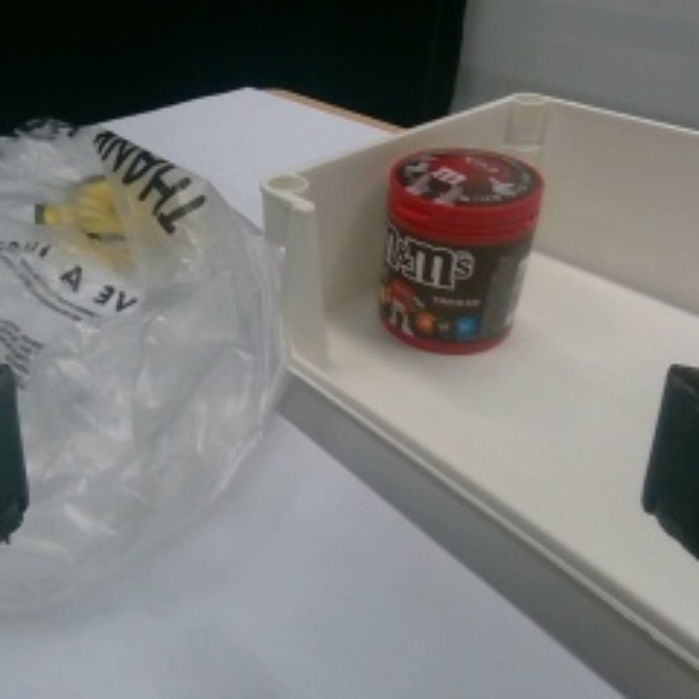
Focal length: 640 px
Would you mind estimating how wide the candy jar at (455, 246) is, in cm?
5.8
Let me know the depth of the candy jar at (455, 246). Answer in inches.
10.0
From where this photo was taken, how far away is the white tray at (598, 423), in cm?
25.4
